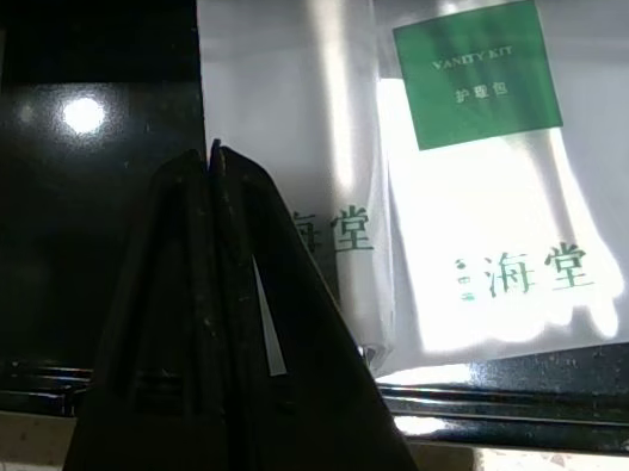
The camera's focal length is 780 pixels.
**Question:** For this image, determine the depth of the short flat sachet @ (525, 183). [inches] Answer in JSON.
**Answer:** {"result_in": 6.6}

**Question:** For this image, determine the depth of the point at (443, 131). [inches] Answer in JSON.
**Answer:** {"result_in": 6.7}

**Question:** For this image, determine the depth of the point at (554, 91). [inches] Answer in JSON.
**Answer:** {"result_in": 6.7}

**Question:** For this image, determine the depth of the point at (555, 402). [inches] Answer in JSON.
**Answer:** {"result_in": 6.7}

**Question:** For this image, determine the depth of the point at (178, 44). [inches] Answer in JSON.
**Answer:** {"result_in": 7.2}

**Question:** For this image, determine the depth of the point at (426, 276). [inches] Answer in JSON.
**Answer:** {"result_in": 6.6}

